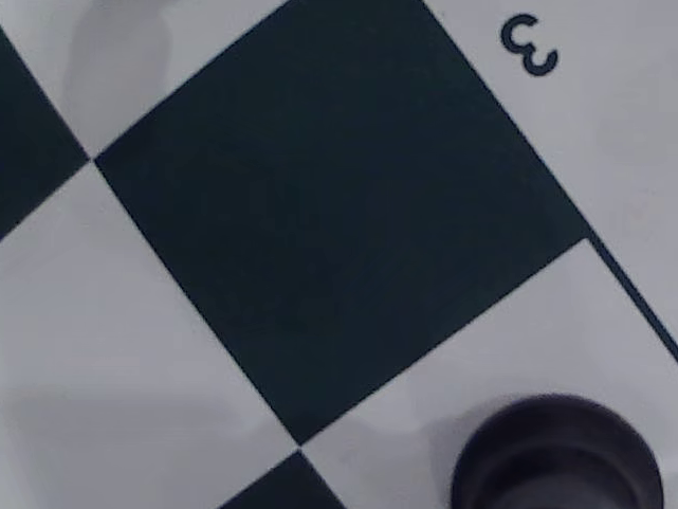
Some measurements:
Can you tell how far the spot at (x=428, y=95) is from the camera? Roughly is fine. About 5 inches from the camera.
Find the depth of the spot at (x=40, y=348). Roughly is fine. Somewhere near 5 inches.
What's the distance to the spot at (x=252, y=355) from the camera position? Roughly is fine. 5 inches, roughly.
